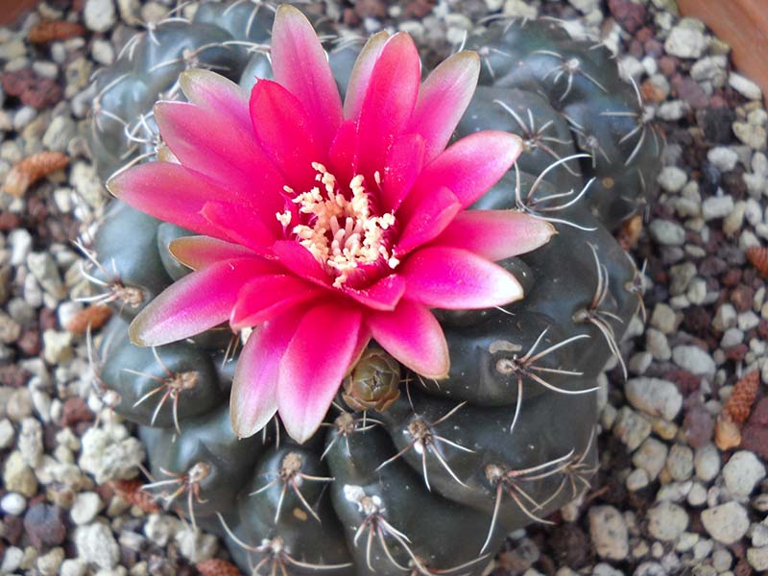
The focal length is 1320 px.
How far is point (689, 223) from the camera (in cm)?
18.2
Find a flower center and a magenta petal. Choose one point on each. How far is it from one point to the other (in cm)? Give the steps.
Flower center: pixel (339, 226), depth ≈ 12.9 cm
Magenta petal: pixel (306, 71), depth ≈ 12.8 cm
Offset across the image ≈ 1.5 cm
Depth offset = 12.9 − 12.8 = 0.1 cm
Distance = √(offset across the image² + depth offset²) = √(1.5² + 0.1²) = 1.5 cm
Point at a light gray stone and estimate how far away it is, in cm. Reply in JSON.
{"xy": [609, 532], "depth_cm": 16.6}
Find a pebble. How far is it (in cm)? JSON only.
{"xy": [110, 453], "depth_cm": 16.5}
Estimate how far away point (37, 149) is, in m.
0.189
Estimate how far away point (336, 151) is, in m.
0.126
